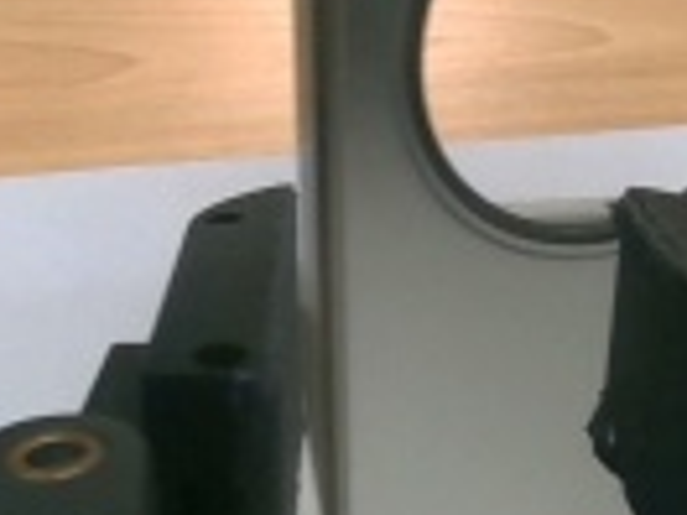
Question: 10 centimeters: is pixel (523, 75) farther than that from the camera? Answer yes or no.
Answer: yes

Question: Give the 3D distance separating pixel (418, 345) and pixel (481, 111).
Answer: roughly 19.4 centimeters

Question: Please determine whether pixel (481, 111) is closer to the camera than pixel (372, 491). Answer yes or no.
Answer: no

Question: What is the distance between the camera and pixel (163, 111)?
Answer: roughly 31.7 centimeters

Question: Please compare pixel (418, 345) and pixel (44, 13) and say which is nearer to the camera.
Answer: pixel (418, 345)

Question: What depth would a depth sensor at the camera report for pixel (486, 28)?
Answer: roughly 34.9 centimeters

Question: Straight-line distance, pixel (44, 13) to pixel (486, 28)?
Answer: roughly 13.0 centimeters

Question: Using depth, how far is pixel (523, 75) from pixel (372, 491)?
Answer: roughly 20.9 centimeters

